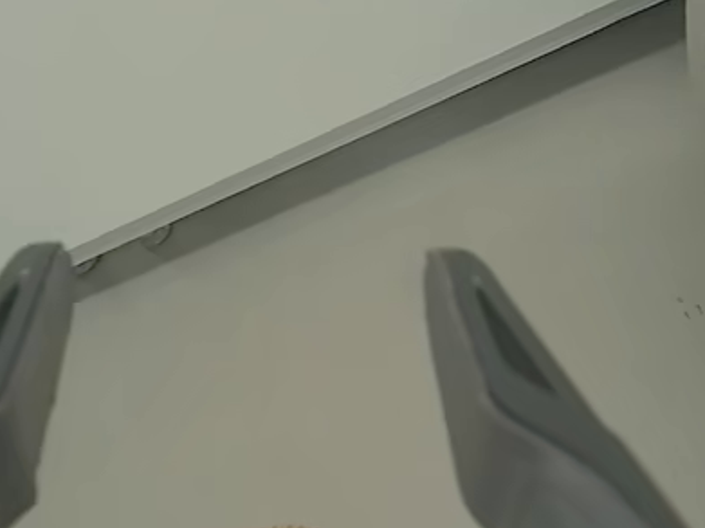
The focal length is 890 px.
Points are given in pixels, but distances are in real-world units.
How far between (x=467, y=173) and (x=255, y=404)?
0.27 m

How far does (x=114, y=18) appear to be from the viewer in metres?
0.68

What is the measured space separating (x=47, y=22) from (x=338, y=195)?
0.32 meters

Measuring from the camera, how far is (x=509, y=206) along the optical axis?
0.76 m

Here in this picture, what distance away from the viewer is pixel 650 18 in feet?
2.73

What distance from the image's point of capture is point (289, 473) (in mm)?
680

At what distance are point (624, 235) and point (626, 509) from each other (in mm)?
641

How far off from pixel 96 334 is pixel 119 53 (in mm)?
312

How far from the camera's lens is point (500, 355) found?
0.10 metres

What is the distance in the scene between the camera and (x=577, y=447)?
0.279ft

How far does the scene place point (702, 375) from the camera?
0.60m

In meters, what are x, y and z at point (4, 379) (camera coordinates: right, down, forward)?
(-0.034, 0.012, 0.084)

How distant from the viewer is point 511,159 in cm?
78.9

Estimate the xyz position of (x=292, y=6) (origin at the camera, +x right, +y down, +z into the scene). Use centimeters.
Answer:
(-4.7, -20.7, 69.9)

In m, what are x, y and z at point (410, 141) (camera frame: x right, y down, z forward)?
(0.054, -0.119, 0.862)

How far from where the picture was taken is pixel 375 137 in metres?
0.89
